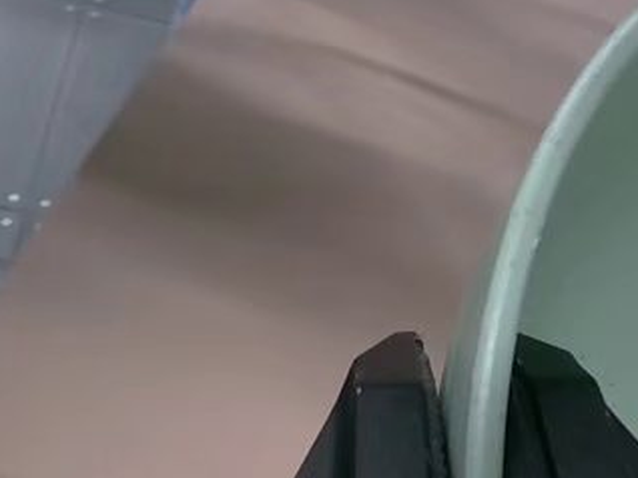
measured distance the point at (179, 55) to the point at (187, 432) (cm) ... 15
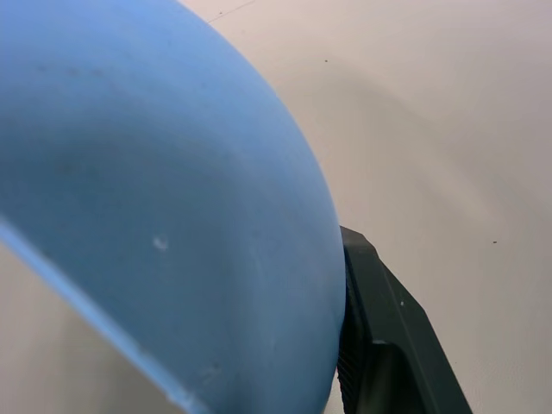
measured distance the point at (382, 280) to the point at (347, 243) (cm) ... 1
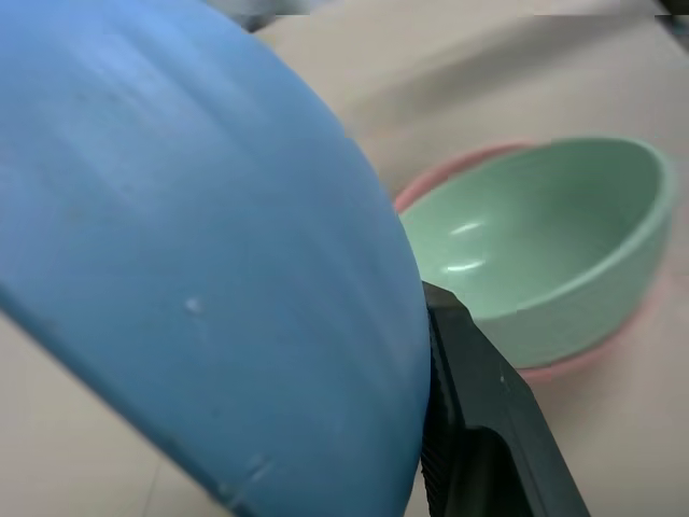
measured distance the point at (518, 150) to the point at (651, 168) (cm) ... 7
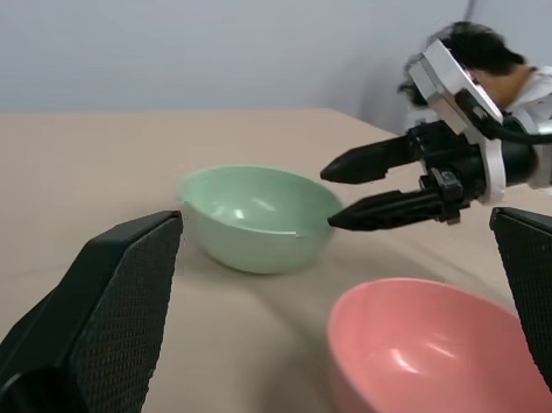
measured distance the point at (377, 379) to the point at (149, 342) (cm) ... 23
